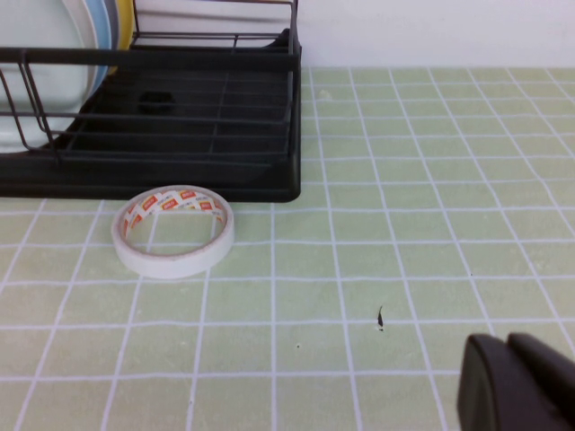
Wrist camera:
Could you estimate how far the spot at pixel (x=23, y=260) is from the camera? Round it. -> Approx. 38 centimeters.
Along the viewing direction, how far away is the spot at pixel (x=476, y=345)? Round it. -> Approx. 11 centimeters.
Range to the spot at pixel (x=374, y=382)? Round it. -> Approx. 31 centimeters.
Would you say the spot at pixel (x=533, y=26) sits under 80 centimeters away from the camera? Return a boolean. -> True
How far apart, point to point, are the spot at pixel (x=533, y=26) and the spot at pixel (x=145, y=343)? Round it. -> Approx. 55 centimeters.
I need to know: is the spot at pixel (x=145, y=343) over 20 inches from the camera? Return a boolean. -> False
